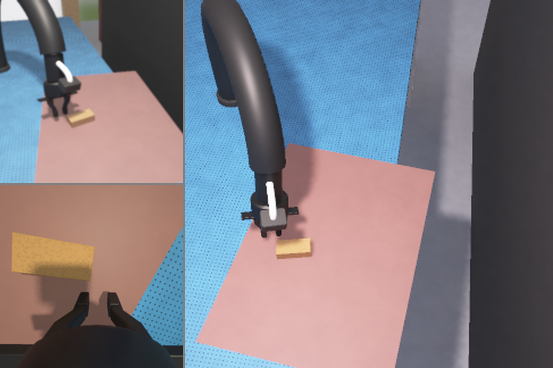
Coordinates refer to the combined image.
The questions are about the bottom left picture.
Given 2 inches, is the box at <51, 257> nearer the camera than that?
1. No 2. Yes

1

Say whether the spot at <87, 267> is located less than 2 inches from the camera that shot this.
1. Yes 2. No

2

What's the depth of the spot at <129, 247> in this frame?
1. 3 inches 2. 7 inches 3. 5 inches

3

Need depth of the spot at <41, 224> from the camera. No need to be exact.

4 inches

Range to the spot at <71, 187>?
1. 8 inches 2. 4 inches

2

